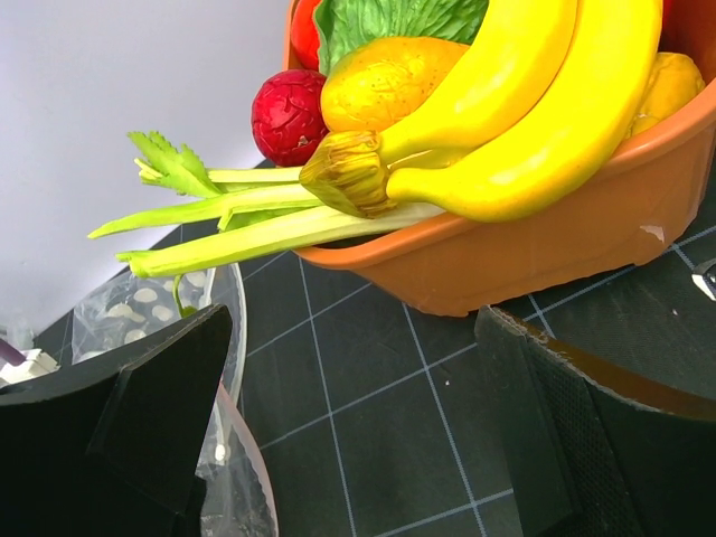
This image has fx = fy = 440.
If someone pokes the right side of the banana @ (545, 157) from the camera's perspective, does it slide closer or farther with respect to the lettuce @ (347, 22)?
closer

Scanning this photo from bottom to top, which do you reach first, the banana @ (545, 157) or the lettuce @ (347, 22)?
the banana

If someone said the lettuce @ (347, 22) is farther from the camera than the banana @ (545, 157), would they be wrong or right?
right

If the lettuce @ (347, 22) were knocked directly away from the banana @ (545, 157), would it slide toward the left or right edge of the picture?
left

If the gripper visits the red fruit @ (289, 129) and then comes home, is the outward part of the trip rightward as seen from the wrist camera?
no

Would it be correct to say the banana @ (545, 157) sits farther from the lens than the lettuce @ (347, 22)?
no

